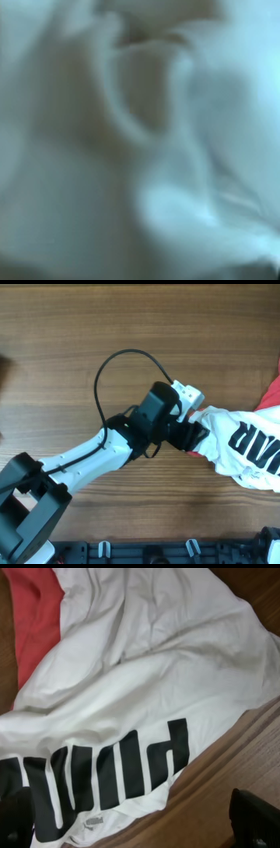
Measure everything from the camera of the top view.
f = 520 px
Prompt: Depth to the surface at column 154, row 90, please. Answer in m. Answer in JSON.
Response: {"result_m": 0.107}

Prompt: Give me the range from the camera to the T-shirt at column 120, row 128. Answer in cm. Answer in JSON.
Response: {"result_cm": 10.7}

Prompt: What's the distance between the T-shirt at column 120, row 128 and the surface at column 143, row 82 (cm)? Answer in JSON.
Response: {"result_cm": 1.1}

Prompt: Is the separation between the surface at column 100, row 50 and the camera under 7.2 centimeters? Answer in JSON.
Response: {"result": false}

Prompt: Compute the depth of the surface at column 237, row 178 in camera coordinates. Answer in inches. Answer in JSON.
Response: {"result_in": 4.3}

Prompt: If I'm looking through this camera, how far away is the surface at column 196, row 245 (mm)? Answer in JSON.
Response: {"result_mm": 99}

